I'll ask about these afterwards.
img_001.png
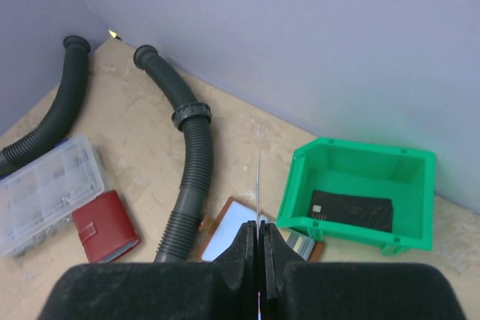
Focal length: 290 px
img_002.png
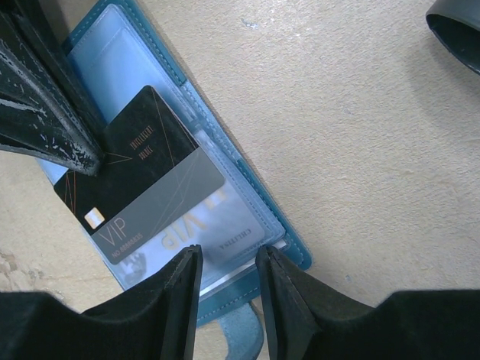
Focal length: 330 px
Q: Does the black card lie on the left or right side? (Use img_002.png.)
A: left
